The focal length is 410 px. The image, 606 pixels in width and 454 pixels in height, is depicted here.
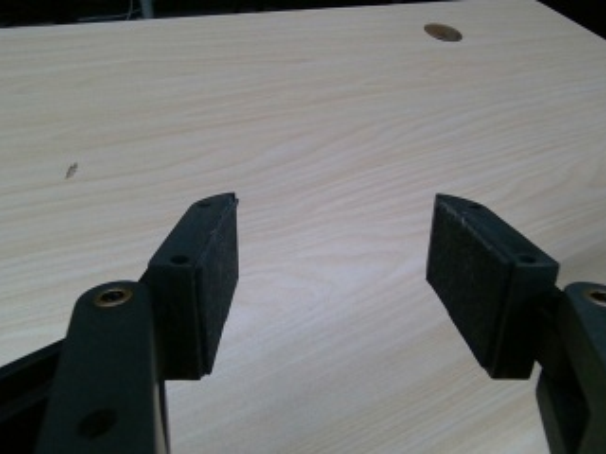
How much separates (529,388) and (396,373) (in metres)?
0.076

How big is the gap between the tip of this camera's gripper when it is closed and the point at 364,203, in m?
0.194

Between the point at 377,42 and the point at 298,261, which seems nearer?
the point at 298,261

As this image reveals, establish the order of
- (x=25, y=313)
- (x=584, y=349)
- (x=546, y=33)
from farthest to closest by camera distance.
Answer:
1. (x=546, y=33)
2. (x=25, y=313)
3. (x=584, y=349)

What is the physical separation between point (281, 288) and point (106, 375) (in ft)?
0.628

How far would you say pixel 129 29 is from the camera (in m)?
0.417

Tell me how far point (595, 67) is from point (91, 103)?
0.575m

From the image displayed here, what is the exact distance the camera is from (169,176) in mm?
294

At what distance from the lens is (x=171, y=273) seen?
7.7 centimetres

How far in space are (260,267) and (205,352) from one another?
170 millimetres

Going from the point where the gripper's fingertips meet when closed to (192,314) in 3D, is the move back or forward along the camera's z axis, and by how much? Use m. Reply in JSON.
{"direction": "back", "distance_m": 0.031}

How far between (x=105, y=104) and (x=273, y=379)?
10.30 inches

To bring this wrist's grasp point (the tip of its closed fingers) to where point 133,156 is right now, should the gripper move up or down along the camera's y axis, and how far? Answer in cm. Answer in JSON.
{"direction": "up", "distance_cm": 5.4}

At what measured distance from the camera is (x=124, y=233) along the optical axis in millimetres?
258

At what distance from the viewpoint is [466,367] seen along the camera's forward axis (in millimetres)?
228

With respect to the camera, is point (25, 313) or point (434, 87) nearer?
point (25, 313)

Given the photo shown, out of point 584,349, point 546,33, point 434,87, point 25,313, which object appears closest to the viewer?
point 584,349

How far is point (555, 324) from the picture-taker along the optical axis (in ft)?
0.242

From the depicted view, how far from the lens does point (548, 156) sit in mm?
370

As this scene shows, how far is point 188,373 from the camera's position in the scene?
8.5 cm

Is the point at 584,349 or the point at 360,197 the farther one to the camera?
the point at 360,197

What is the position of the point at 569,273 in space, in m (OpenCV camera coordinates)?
(0.186, 0.032, 0.283)

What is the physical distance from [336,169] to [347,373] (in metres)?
0.161

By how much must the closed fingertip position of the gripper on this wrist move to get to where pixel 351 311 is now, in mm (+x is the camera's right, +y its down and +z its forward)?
(17, 48, 131)

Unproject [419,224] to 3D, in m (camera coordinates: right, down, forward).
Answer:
(0.084, -0.002, 0.295)

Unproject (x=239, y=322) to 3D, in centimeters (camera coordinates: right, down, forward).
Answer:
(-3.5, 5.3, 22.9)

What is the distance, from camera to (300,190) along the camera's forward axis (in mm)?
301
